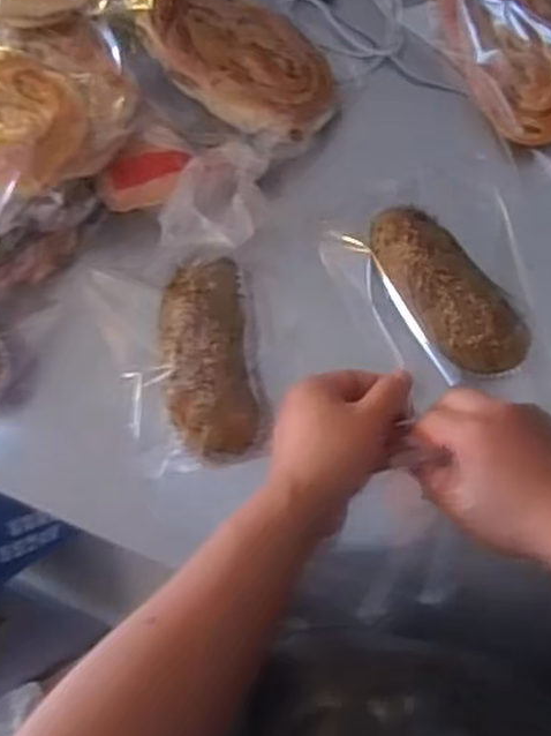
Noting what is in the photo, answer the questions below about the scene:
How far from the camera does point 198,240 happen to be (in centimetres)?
60.6

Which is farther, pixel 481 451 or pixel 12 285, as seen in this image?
pixel 12 285

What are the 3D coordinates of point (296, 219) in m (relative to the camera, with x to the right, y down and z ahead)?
(0.018, -0.121, 0.662)

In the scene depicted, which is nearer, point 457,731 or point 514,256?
point 457,731

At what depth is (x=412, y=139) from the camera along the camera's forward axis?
0.643 meters

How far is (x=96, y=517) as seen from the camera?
68.9 cm

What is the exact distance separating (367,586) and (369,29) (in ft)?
1.450

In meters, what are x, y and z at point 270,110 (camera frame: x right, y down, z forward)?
(-0.004, -0.191, 0.600)

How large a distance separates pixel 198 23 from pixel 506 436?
0.383m

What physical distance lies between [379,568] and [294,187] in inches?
11.95

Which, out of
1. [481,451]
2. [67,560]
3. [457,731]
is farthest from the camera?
[67,560]

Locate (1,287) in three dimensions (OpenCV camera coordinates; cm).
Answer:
(-20.3, -6.4, 66.0)

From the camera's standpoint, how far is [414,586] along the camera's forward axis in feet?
2.067

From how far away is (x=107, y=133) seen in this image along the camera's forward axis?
0.617m

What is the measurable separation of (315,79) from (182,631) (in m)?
0.403

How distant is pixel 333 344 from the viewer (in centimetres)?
62.3

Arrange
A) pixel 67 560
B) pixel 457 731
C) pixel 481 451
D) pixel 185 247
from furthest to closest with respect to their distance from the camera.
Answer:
pixel 67 560, pixel 185 247, pixel 481 451, pixel 457 731

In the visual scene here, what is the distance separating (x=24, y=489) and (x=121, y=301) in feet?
0.571

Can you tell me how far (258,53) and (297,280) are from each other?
0.176 m

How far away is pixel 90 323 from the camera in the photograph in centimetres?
65.3

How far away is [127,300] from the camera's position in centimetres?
64.9

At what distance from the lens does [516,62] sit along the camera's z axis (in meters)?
0.602
